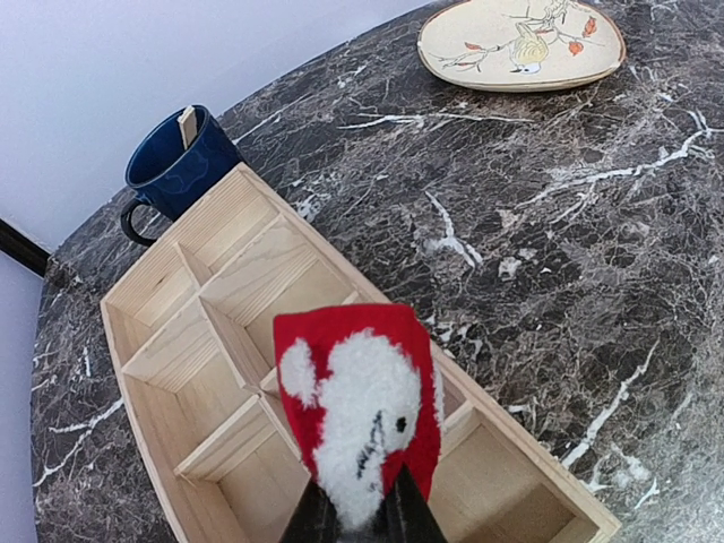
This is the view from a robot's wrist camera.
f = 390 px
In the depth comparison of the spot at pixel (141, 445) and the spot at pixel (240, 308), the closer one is the spot at pixel (141, 445).
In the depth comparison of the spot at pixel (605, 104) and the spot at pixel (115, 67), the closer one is the spot at pixel (605, 104).
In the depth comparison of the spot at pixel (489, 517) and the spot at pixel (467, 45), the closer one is the spot at pixel (489, 517).
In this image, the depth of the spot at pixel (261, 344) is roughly 24.8 cm.
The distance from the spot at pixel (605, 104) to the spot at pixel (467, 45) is 14.7 cm.
